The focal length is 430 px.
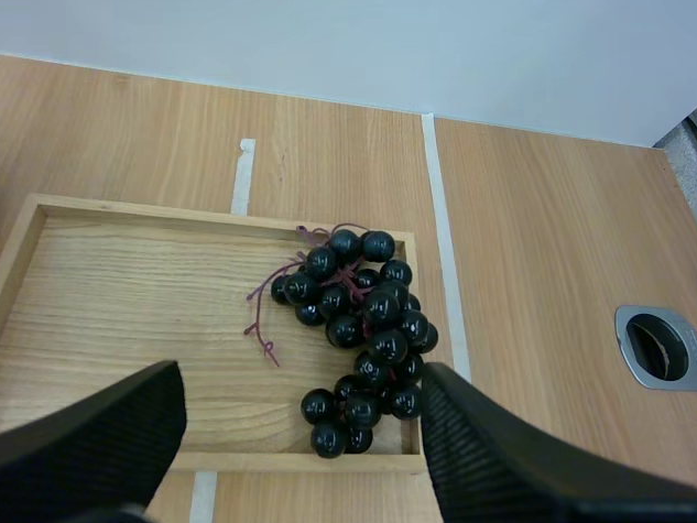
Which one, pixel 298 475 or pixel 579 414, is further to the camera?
pixel 579 414

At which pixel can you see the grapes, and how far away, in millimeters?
[360,315], 251 millimeters

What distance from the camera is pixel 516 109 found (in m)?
0.407

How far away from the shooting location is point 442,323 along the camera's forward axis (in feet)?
1.021

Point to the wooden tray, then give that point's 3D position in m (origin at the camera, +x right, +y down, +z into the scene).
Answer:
(118, 272), at (-0.149, 0.007, 0.275)

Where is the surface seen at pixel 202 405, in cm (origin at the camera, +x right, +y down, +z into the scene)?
(-8.5, 8.4, 24.8)

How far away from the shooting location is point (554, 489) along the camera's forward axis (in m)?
0.055

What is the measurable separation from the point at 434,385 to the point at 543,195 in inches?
13.37

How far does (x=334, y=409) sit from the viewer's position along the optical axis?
0.790 feet

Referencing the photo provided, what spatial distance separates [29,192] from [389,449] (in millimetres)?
301

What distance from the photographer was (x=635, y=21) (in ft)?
1.088

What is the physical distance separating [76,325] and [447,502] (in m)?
0.249

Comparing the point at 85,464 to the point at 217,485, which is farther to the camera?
the point at 217,485

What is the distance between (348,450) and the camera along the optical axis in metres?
0.238

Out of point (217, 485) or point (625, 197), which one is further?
point (625, 197)

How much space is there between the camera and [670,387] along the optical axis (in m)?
0.321

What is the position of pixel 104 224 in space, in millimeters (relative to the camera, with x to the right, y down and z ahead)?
(-166, -25, 289)

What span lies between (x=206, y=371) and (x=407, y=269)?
0.455ft

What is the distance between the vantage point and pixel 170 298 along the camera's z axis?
0.898 ft
